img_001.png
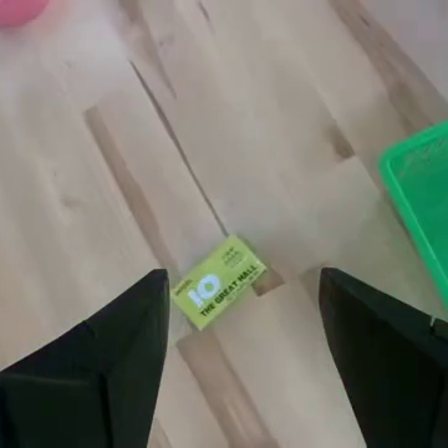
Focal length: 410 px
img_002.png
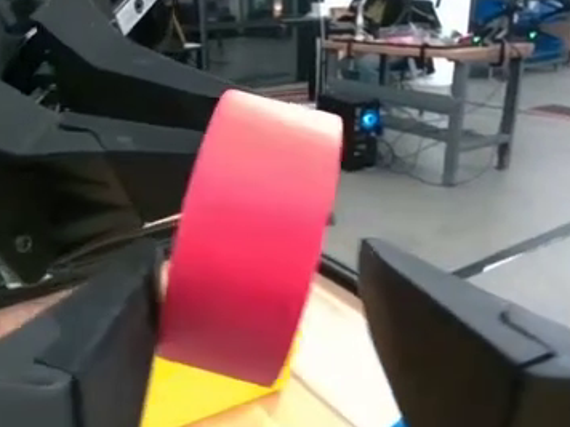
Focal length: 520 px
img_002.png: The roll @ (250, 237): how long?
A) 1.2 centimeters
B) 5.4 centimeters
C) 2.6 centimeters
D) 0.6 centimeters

B)

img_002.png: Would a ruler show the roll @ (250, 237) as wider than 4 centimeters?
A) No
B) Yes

A)

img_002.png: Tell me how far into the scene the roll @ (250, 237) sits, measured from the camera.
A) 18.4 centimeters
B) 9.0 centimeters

B)

